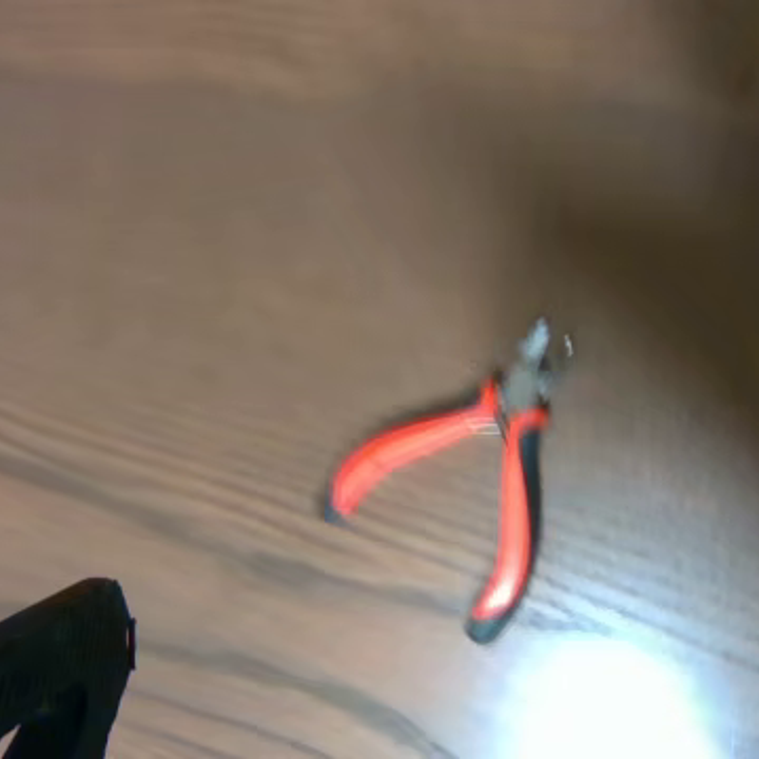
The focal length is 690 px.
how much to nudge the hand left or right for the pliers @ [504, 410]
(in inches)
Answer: Right: 0.6 inches
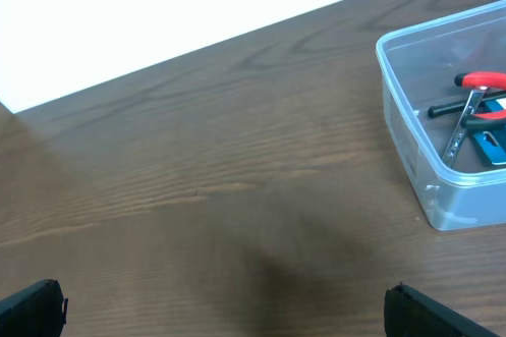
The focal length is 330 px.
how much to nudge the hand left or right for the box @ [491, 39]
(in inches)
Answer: Right: 10.2 inches
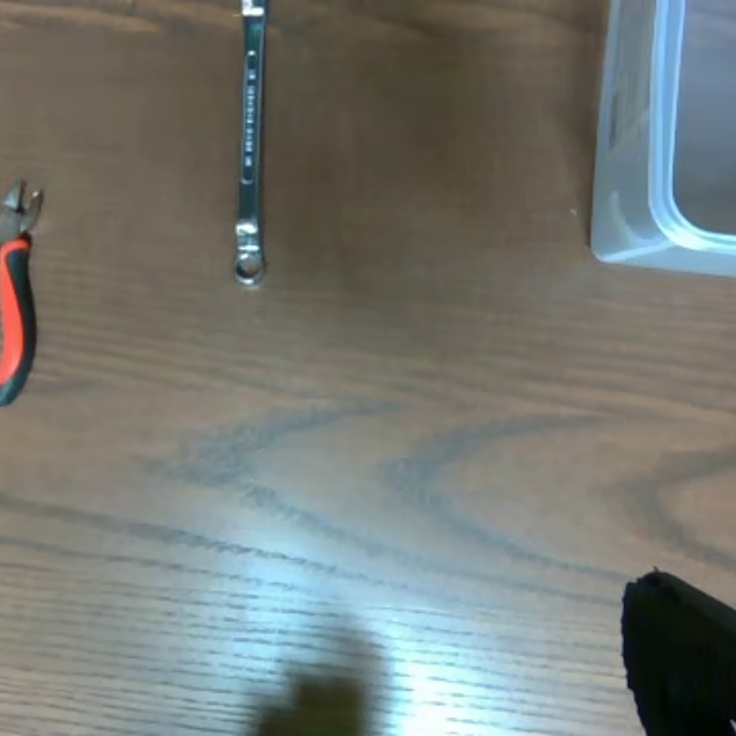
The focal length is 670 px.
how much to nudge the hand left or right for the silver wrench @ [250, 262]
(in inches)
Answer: Left: 1.0 inches
